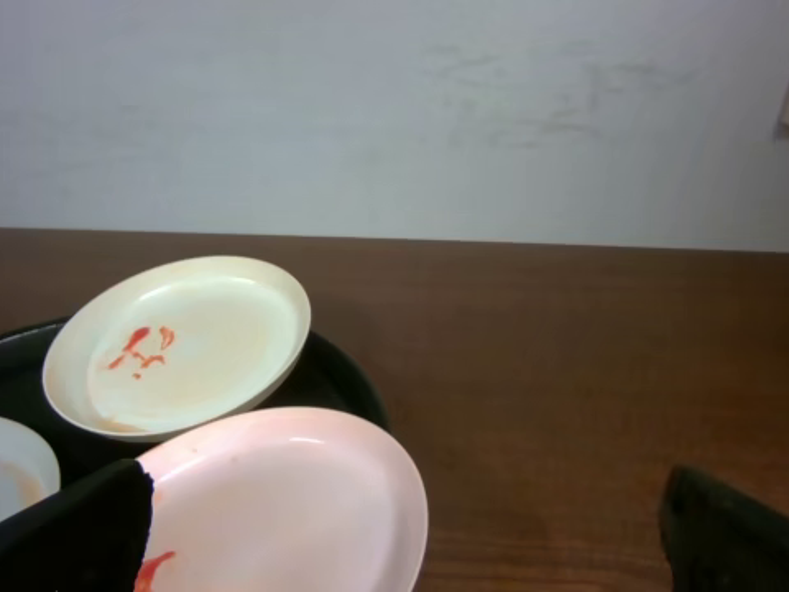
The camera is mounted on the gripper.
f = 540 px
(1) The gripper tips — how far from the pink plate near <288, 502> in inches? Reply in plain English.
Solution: Distance from the fingertips to the pink plate near <288, 502>: 8.5 inches.
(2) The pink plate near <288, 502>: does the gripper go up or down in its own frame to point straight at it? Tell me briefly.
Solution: You'd move down.
